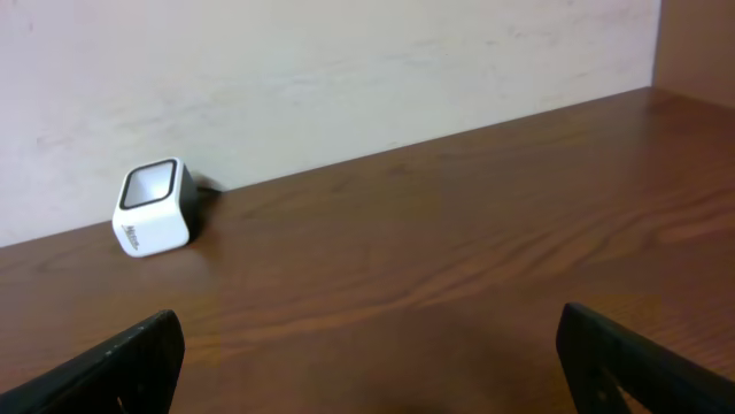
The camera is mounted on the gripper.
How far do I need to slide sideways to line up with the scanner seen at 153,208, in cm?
left 26.2 cm

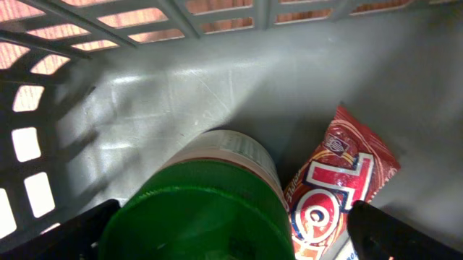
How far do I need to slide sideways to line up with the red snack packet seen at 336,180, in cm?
right 5.6 cm

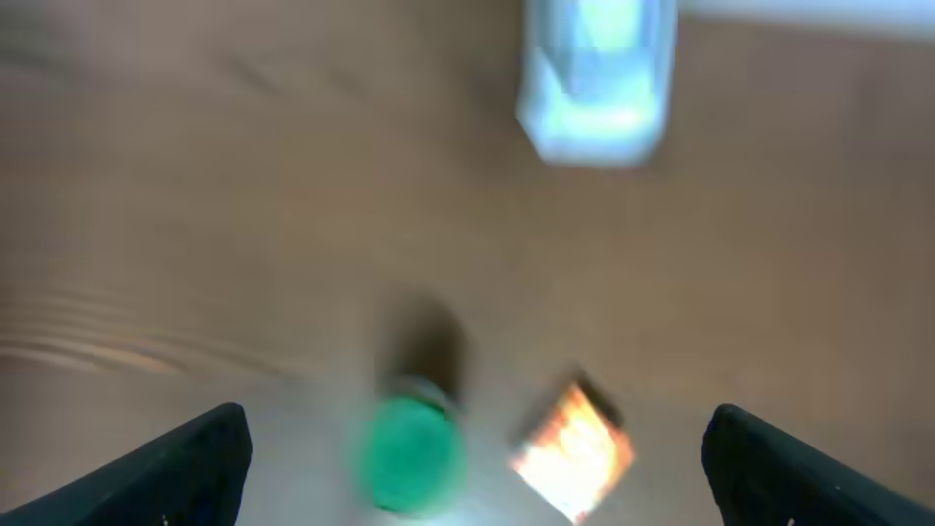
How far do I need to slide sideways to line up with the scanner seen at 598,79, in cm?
right 8.9 cm

